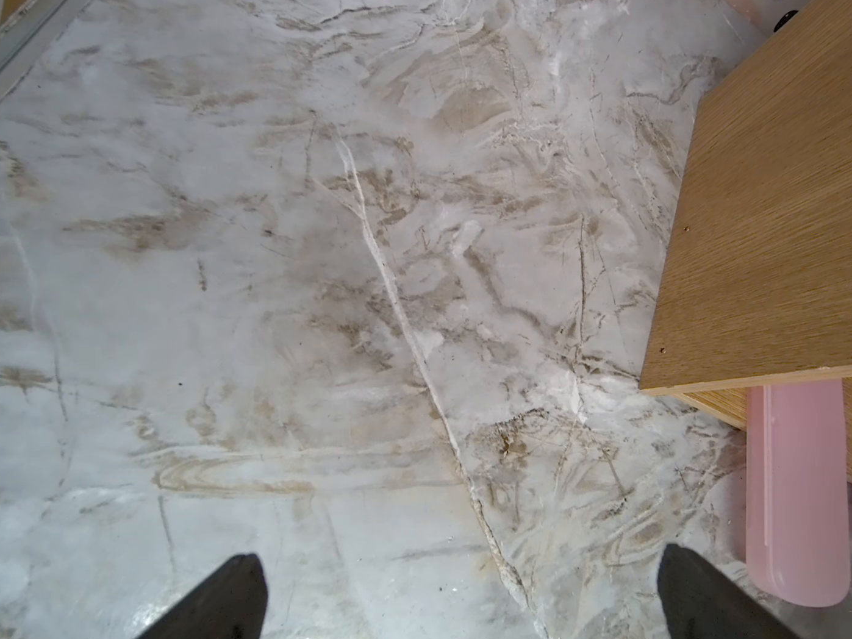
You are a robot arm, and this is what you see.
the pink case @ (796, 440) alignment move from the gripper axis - 22.6 centimetres to the right; 9.4 centimetres down
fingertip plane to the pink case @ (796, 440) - 15.6 centimetres
